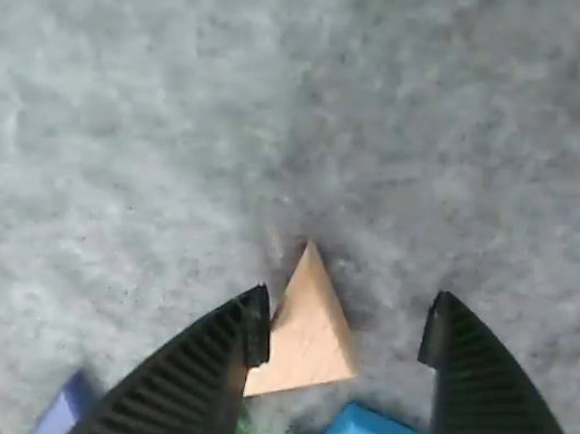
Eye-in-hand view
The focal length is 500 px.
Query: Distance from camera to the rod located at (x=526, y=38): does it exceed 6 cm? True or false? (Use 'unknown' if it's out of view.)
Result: unknown
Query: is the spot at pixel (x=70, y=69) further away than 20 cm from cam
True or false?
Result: false
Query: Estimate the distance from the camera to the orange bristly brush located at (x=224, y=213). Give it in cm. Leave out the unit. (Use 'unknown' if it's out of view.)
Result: unknown
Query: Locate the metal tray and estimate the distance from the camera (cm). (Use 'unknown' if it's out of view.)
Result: unknown
